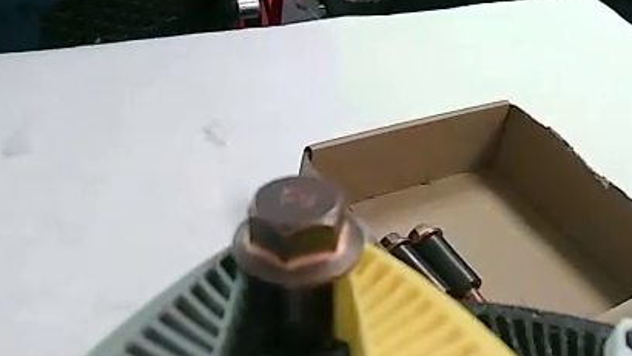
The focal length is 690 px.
Operator: Hooking the box at (555, 239) and towing it rightward across the picture would take it which way, toward the centre or away from the centre?
Robot: Away from the centre
Operator: Which way does the box at (555, 239) travel if it's shoved outward, away from the photo's middle, left or right?
Robot: Right
